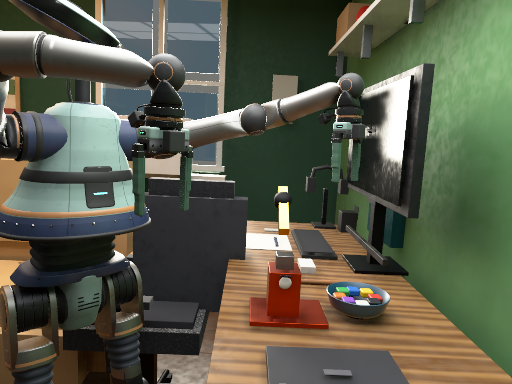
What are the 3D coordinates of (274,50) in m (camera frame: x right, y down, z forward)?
(0.165, -1.262, 3.544)

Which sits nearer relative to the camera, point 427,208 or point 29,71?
point 29,71

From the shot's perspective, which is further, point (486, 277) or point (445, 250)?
point (445, 250)

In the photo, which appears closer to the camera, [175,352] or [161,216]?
[175,352]

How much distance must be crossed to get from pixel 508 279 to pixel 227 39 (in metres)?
2.989

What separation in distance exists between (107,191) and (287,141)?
2.768 metres

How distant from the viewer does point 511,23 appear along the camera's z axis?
1.294 m

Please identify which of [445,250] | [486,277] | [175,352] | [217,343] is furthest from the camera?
[445,250]

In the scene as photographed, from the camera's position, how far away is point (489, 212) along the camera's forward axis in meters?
1.364

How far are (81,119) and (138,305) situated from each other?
0.598m

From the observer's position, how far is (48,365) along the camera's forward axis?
3.426 feet

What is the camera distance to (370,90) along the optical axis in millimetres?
1739

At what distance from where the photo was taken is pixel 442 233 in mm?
1684

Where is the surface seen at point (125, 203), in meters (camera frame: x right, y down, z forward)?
(-0.345, 0.030, 1.050)

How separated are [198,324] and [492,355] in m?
1.048

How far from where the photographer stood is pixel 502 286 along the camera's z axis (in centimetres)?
127.7

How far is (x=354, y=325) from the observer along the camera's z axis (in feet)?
3.748

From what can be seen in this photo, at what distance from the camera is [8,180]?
214.1cm

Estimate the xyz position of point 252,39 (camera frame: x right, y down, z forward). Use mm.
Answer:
(-31, -1355, 3529)

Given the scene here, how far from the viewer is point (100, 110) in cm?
100.2

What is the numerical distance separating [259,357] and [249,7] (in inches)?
127.78

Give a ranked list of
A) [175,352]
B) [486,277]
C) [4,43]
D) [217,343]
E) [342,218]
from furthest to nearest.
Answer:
[342,218] → [175,352] → [486,277] → [217,343] → [4,43]

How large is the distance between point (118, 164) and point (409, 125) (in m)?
0.906
